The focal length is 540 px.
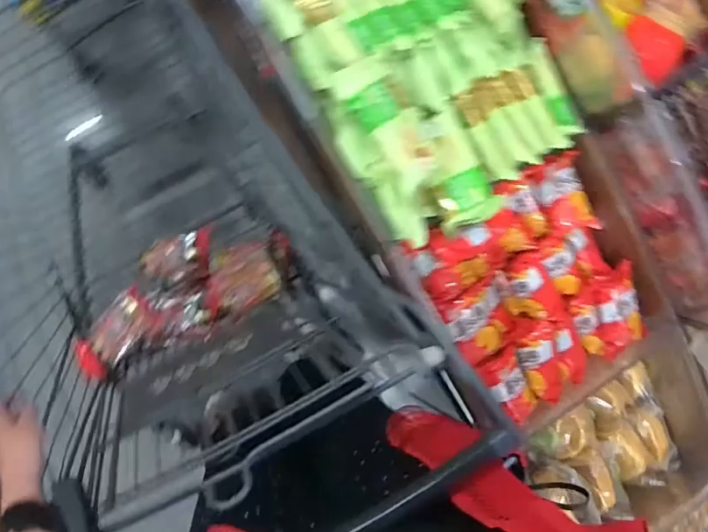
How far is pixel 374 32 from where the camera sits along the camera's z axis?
543 millimetres

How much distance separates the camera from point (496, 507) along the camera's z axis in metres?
0.43

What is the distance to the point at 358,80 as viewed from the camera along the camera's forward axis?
20.01 inches

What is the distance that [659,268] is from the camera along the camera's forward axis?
2.104ft

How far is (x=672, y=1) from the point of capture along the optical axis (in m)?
0.51

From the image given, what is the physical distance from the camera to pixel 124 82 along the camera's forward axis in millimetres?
1208

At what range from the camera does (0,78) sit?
749 millimetres

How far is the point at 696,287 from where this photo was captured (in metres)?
0.60

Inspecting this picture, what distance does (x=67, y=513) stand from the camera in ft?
1.38
